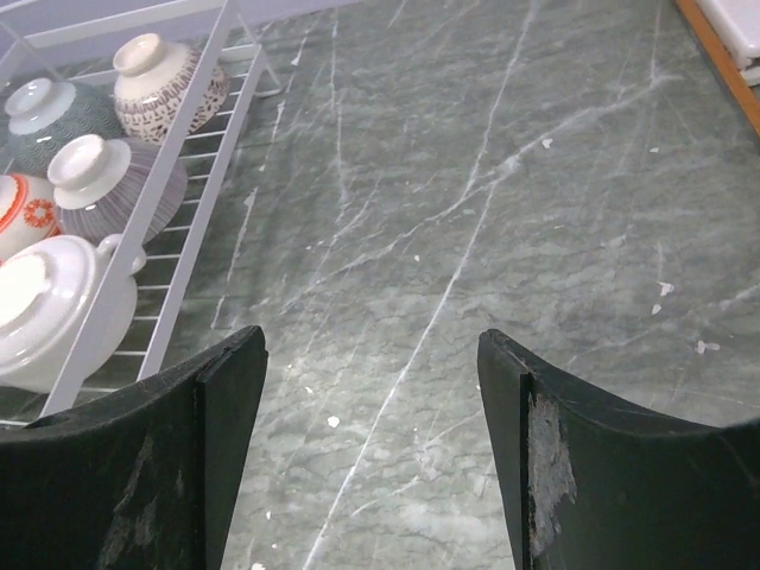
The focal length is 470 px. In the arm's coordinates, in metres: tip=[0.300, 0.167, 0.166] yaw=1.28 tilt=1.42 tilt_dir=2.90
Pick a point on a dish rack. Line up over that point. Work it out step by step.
Dish rack: pixel (233, 59)
Going straight down, the gripper lands at: (460, 438)
Error right in the picture: about -0.195 m
Error up in the picture: about 0.371 m
Picture right, in the arm's axes = (cos(yaw), sin(yaw)) = (cos(1.28), sin(1.28)) = (0.287, 0.958)
Picture up, in the arm's axes = (-sin(yaw), cos(yaw)) = (-0.958, 0.287)
Move = error right * picture right + error up * picture up = -0.195 * (0.287, 0.958) + 0.371 * (-0.958, 0.287) = (-0.411, -0.080) m
Target = tip + move = (0.300, 0.167) + (-0.411, -0.080) = (-0.111, 0.087) m
Distance to move = sqrt((-0.411)^2 + (-0.080)^2) = 0.419 m
Lined up before the move (within 0.02 m)? 0.419 >= 0.02, so no
